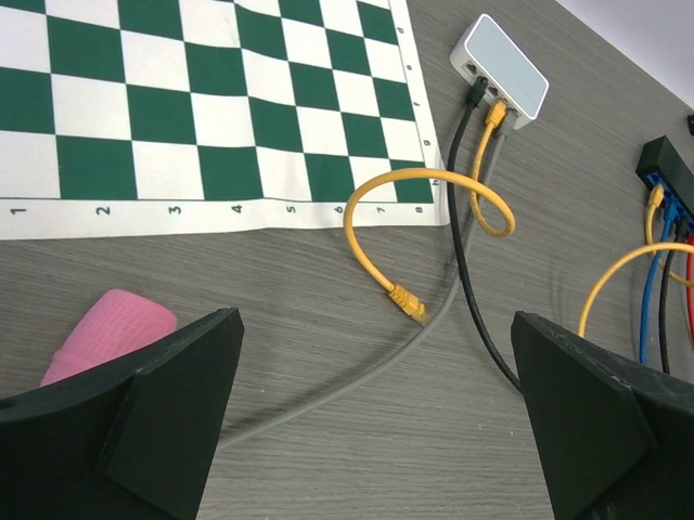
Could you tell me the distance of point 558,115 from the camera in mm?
513

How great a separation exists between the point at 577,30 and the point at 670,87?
227 millimetres

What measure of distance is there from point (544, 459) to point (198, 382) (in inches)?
3.57

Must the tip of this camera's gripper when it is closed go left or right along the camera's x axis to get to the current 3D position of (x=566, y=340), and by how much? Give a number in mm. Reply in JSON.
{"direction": "right", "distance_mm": 43}

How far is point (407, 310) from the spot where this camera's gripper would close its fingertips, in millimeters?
193

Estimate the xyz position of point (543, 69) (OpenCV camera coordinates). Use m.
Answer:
(0.227, -0.219, 0.521)

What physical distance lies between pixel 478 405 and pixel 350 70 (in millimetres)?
285

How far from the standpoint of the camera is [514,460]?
362 mm

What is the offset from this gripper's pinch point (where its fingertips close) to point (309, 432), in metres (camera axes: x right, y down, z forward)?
(-0.031, 0.088, 0.142)

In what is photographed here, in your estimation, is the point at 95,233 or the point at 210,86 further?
the point at 210,86

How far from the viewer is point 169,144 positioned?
294 mm

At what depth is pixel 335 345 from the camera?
31.4cm

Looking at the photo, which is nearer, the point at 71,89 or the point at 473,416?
the point at 71,89

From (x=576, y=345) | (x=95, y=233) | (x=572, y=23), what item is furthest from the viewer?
(x=572, y=23)

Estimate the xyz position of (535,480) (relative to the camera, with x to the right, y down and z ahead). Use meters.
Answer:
(0.153, 0.179, 0.366)

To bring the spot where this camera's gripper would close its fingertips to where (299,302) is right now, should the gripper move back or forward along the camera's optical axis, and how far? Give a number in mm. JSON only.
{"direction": "forward", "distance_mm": 160}

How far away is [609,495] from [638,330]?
48.6 cm

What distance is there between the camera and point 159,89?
0.300 meters

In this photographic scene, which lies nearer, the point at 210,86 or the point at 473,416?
the point at 210,86

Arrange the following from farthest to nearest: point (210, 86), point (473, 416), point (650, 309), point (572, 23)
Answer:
point (572, 23) > point (650, 309) > point (473, 416) > point (210, 86)

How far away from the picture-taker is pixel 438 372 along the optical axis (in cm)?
34.8

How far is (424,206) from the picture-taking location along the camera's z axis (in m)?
0.380

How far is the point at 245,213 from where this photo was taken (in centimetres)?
30.4

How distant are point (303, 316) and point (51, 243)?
0.470ft

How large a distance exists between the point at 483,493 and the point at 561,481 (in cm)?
26.8

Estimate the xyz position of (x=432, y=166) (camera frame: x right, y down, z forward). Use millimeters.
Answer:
(73, -80, 396)

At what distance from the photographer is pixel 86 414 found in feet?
0.248
